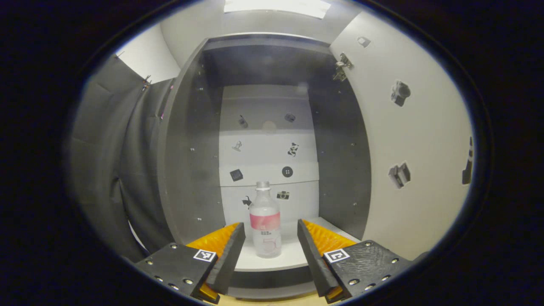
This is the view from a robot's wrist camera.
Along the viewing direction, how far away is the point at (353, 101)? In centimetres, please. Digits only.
26.2
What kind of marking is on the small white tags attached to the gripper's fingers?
Black-and-white square marker patterns
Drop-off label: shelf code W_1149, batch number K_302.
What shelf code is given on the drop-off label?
The shelf code is W_1149.
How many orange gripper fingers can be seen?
There are two orange gripper fingers.
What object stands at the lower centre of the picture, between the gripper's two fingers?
A bottle
